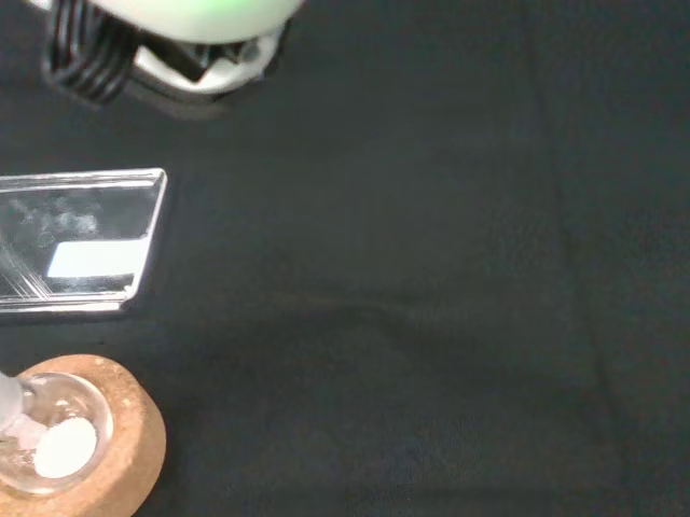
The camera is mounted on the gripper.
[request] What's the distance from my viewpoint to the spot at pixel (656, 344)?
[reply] 12.3 inches.
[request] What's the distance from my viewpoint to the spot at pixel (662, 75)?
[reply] 16.6 inches.
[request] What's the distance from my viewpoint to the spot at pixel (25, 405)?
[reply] 10.2 inches.
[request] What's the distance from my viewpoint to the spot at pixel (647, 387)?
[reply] 11.9 inches.
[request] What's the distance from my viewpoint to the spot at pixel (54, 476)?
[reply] 10.6 inches.
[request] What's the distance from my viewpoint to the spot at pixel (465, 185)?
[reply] 15.2 inches.
